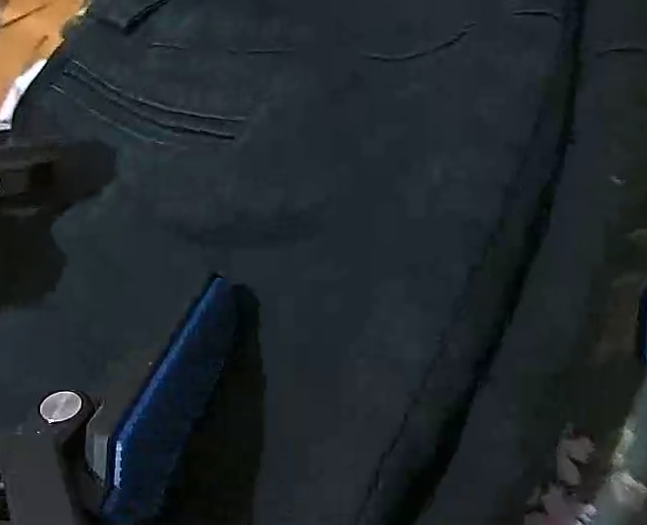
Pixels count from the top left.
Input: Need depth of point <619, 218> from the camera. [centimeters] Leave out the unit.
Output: 10.1
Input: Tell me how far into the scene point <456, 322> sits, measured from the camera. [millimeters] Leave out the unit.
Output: 100
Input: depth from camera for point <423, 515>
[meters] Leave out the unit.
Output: 0.098
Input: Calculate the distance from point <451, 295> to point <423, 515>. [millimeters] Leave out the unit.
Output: 39
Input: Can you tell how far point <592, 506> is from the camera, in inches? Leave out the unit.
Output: 4.0
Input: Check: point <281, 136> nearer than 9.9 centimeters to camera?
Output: No
